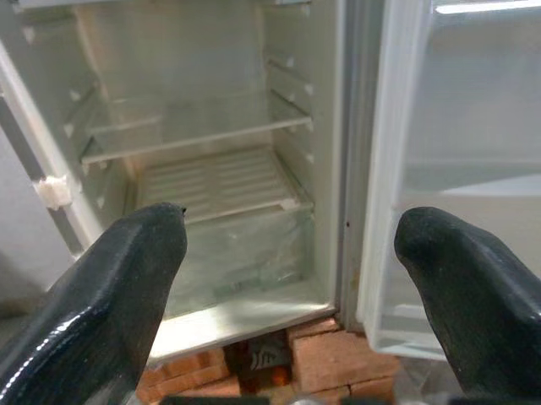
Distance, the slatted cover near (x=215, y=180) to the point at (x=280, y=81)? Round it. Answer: about 25 cm
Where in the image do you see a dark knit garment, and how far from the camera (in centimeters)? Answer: not in the image
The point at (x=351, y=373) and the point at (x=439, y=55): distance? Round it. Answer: about 60 cm
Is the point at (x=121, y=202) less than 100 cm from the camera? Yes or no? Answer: yes
